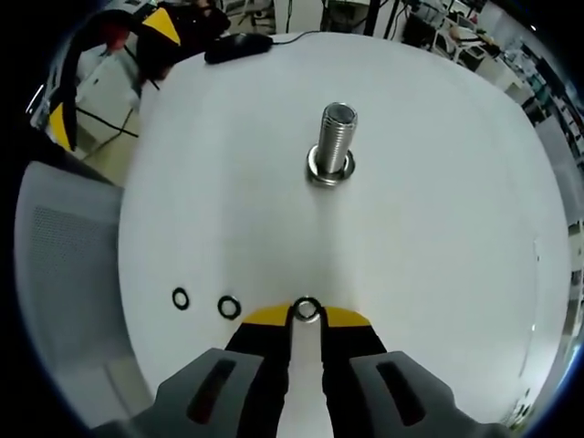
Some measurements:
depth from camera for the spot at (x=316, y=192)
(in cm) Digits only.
15.0

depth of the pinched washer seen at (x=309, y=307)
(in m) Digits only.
0.129

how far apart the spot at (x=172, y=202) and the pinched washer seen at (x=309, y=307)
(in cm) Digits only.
15.0

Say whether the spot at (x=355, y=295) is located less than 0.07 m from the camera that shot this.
No

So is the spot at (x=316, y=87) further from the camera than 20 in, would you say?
No

